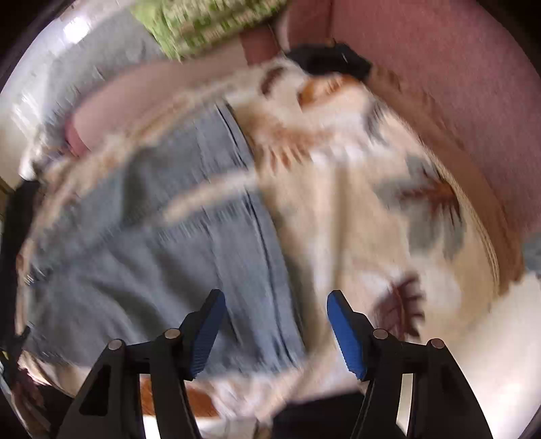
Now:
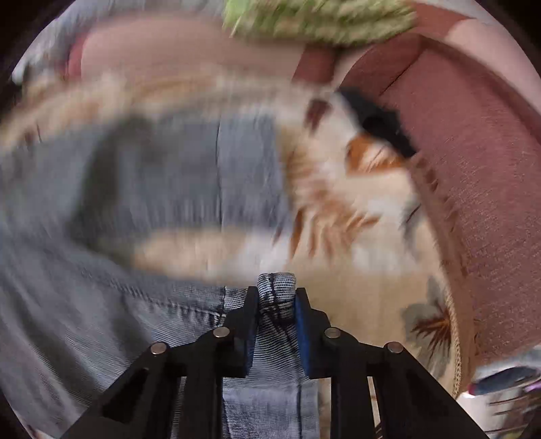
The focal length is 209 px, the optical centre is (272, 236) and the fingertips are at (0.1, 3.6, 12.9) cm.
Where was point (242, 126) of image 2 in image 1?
[209, 119]
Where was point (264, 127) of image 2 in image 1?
[223, 112]
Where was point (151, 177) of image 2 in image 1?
[162, 174]
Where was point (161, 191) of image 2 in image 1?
[170, 178]
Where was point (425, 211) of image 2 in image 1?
[386, 105]
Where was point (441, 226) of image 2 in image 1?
[411, 111]
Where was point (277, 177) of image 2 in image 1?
[240, 137]
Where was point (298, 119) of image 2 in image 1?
[254, 93]
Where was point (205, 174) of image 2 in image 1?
[193, 157]
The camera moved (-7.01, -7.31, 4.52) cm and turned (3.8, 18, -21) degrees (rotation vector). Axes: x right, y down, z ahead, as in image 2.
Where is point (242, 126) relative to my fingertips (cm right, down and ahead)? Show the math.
In image 1: (209, 119)
Lens distortion: significant, but it mostly cancels in the depth
Corrected for the turn = (209, 119) rotated by (-3.8, -18, 21) degrees = (184, 96)
Disparity in x = 184 - 242 = -58 px
Pixels from centre = 184 - 272 = -88 px
Depth = (focal length · move right - pixels from centre · move ahead) / disparity = (209 · (-7.01) - (-88) · 4.52) / (-58) = (-1465.09 - (-397.76)) / (-58) = -1067.33 / (-58) = 18.4 cm
Right of the camera ≈ -3.0 cm
Down from the camera ≈ -10.9 cm
Offset = (right, down, depth) - fingertips = (-3.0, -10.9, 18.4) - (0.1, 3.6, 12.9) = (-3.1, -14.5, 5.5) cm
Between the fingers? no
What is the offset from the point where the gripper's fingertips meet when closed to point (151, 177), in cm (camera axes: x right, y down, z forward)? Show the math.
In image 1: (162, 174)
Lens distortion: too large to triangulate
Depth ≈ 13.9 cm
Right of the camera ≈ -9.5 cm
Down from the camera ≈ -4.6 cm
Offset = (right, down, depth) - fingertips = (-9.5, -4.6, 13.9) - (0.1, 3.6, 12.9) = (-9.6, -8.2, 1.0) cm
Between the fingers? no
